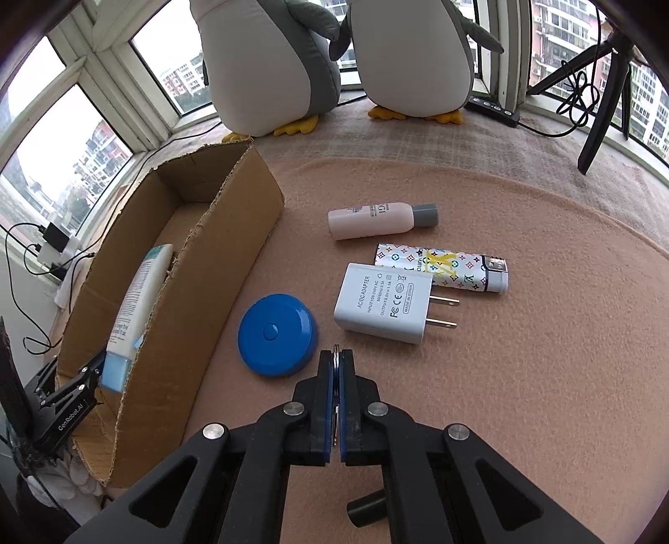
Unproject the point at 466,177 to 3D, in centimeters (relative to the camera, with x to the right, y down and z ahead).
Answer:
(10.4, -9.0, 17.3)

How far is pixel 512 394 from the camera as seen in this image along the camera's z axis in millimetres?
107

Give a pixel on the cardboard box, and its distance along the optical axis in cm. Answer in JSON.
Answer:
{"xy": [234, 218], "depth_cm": 14.8}

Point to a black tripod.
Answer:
(602,109)

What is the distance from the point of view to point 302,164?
227mm

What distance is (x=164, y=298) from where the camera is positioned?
0.364 feet

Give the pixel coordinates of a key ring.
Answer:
[336,353]

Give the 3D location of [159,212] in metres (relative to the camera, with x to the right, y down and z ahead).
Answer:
(-0.199, -0.087, 0.231)

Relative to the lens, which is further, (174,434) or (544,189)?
(544,189)

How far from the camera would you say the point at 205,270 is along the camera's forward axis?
13.6cm

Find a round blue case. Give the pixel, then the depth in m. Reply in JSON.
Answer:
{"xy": [276, 335], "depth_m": 0.143}

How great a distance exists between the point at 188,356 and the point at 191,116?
22.44 inches

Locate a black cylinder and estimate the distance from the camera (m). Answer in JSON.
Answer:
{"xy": [368, 509], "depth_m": 0.090}

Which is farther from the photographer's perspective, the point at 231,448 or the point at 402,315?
the point at 402,315

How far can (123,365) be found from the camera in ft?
0.468

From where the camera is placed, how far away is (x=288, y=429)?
70 mm

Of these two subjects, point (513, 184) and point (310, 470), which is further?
point (513, 184)

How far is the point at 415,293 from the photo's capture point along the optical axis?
0.404 feet

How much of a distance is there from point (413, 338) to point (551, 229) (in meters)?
0.139

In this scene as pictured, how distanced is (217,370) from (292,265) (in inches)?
3.54

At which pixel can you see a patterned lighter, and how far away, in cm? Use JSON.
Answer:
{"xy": [443, 272], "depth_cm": 13.6}

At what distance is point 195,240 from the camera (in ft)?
0.400

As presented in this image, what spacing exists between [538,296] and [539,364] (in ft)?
0.138
